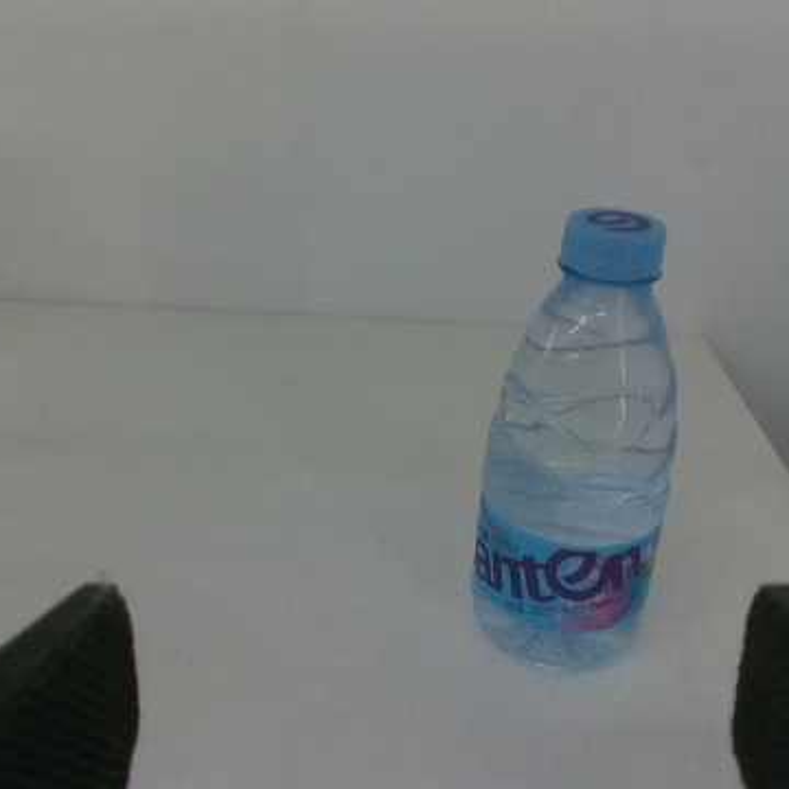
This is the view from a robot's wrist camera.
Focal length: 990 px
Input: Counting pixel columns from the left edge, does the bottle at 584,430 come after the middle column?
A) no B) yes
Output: B) yes
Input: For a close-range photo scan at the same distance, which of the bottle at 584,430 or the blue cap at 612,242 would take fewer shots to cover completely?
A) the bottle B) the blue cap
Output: B) the blue cap
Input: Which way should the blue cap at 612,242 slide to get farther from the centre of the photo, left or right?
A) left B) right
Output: B) right
